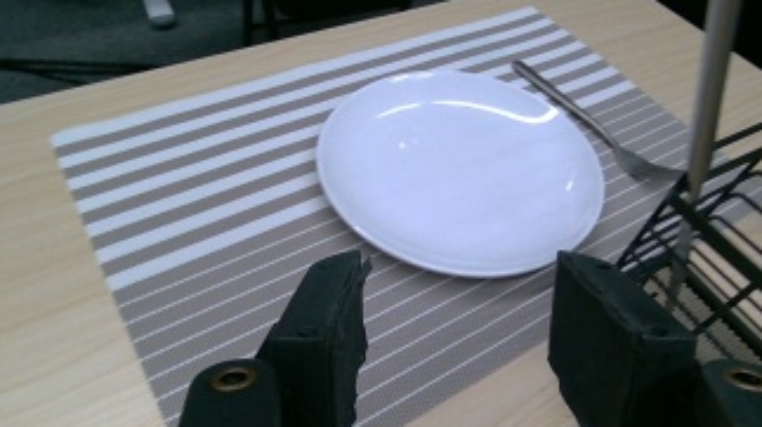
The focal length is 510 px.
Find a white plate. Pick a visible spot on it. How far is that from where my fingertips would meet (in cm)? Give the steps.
Where the fingertips would meet: pixel (461, 303), depth: about 11.4 cm
White plate: pixel (461, 171), depth: about 36.9 cm
Forward = object depth - fingertip depth = 36.9 - 11.4 = 25.5 cm
Right of the fingertips: about 2.2 cm
Down from the fingertips: about -7.8 cm
Distance = sqrt(forward^2 + right^2 + down^2) = sqrt(25.5^2 + 2.2^2 + (-7.8)^2) = 26.8 cm
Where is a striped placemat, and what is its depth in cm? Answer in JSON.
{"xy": [206, 215], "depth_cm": 33.0}
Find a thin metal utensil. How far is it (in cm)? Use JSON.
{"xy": [640, 168], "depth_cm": 39.4}
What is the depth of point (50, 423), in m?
0.248
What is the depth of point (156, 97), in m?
0.392
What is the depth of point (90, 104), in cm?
38.1
